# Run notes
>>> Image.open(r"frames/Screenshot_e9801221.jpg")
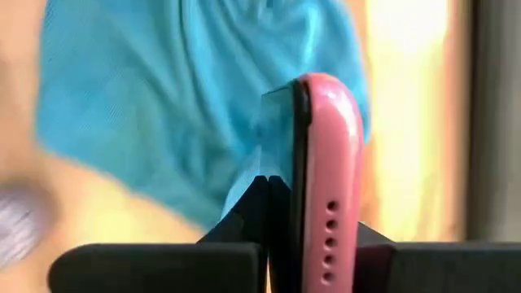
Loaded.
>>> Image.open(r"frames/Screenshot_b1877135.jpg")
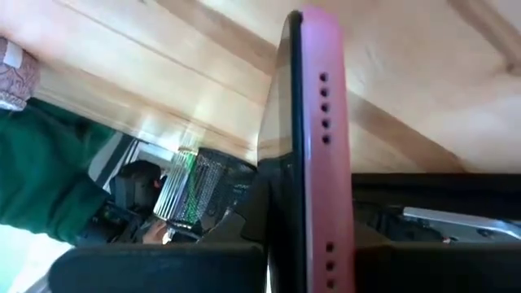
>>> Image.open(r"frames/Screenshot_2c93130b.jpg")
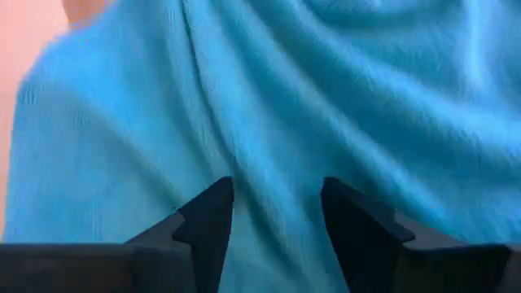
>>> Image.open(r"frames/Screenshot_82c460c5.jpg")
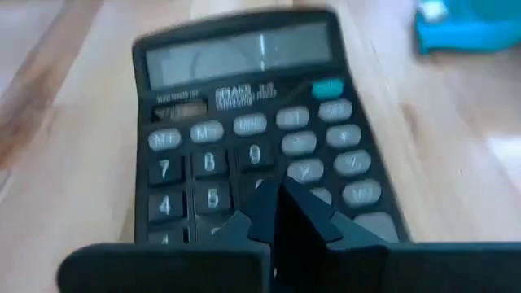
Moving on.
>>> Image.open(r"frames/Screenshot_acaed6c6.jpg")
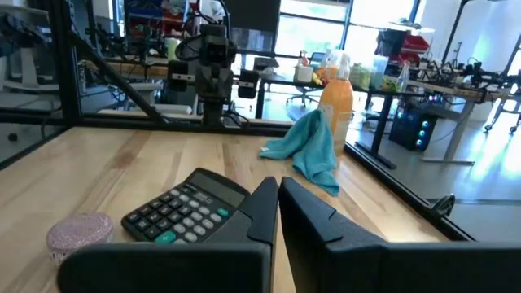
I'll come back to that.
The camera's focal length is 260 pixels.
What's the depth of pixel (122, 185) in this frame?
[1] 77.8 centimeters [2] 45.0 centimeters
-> [2]
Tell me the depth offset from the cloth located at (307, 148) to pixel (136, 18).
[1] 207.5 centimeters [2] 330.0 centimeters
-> [2]
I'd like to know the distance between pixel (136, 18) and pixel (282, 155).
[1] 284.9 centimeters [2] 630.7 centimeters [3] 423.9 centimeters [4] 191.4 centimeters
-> [3]
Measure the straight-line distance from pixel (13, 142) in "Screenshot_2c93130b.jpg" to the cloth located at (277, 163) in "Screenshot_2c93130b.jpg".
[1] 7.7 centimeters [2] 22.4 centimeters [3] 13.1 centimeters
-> [3]
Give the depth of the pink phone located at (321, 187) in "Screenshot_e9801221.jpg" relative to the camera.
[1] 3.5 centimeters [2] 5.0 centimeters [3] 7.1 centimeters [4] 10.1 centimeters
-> [2]
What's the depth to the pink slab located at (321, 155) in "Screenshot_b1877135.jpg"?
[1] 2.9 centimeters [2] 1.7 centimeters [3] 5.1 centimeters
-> [3]
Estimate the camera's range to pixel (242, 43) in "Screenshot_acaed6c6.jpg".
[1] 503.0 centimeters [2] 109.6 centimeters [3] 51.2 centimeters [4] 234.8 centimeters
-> [1]
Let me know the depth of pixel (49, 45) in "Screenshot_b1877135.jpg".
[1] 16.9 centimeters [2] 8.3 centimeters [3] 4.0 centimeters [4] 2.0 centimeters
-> [1]
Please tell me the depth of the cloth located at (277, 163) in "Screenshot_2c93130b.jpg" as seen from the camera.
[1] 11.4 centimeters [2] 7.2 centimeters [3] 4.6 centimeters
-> [1]
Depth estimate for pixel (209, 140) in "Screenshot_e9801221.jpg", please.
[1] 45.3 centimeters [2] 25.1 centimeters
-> [2]
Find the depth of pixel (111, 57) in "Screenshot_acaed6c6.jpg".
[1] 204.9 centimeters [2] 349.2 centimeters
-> [1]
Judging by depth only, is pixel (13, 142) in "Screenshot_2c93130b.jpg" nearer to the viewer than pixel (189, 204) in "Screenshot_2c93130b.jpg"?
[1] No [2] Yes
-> [1]
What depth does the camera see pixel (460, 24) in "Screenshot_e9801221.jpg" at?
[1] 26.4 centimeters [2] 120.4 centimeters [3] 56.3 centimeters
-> [1]
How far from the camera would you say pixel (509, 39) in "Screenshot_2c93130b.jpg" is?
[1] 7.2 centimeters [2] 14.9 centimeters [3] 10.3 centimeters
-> [3]
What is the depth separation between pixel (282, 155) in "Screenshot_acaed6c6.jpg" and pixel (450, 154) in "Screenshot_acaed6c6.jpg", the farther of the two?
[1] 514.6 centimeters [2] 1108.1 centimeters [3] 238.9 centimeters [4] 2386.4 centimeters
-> [3]
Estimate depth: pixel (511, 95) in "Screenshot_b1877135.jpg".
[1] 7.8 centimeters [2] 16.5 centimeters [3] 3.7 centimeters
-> [1]
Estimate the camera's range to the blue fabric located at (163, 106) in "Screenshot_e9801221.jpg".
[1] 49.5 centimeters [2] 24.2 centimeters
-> [2]
